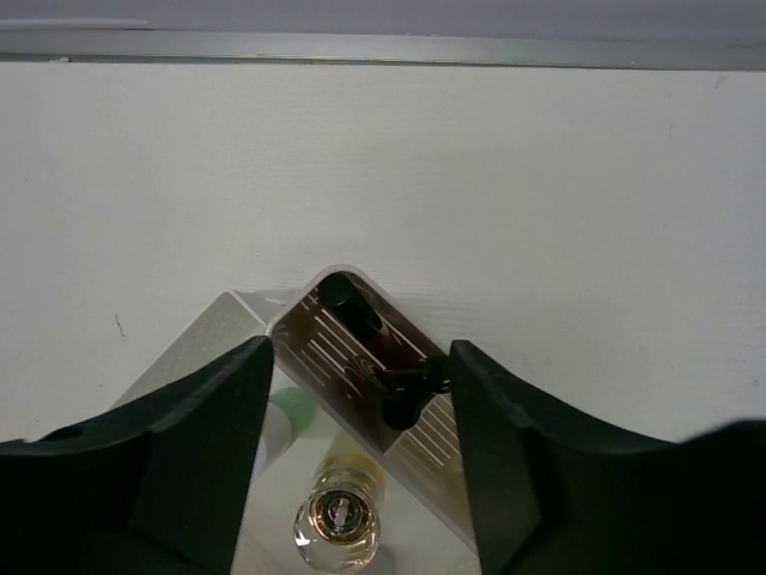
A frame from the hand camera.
> Where would you grab the white box at pixel (199, 349), its right or left side, to pull it in toward the middle of the image?
Right
> If only the left half of the picture were blacked out, would the white box at pixel (199, 349) be mostly blacked out too?
Yes
